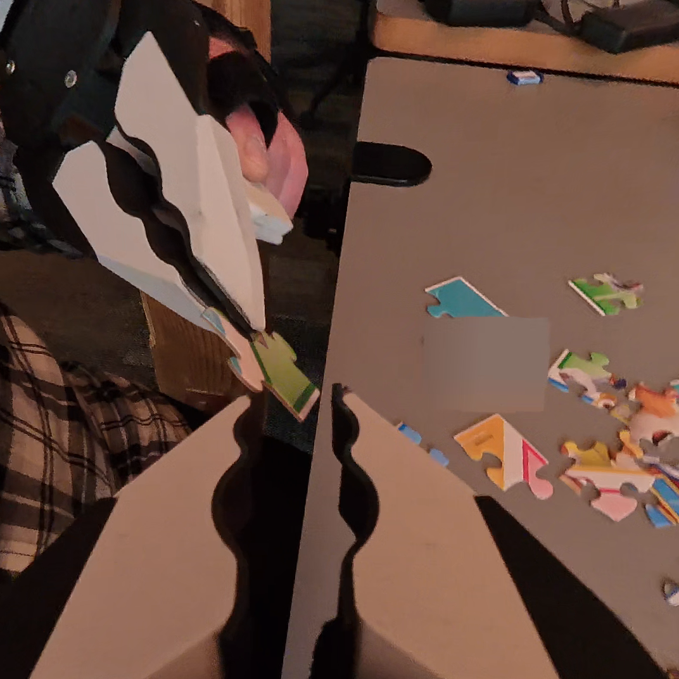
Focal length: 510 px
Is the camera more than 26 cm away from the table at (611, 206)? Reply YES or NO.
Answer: YES
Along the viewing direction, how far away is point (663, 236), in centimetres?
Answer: That's 44.8 cm.
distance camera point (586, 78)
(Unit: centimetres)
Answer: It's about 67.3 cm away.
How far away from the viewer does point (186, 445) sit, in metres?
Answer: Close to 0.103 m.
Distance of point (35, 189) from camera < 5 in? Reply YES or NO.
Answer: NO
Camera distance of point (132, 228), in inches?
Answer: Somewhere near 6.8 in.
